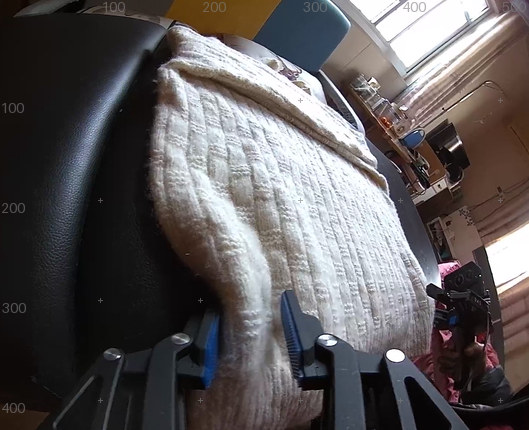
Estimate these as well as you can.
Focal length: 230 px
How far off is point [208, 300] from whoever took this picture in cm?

11.0cm

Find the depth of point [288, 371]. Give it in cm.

10.3cm

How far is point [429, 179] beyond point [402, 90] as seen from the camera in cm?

38.8cm

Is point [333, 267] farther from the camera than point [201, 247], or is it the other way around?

Point [333, 267]

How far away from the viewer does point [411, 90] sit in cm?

128.9cm

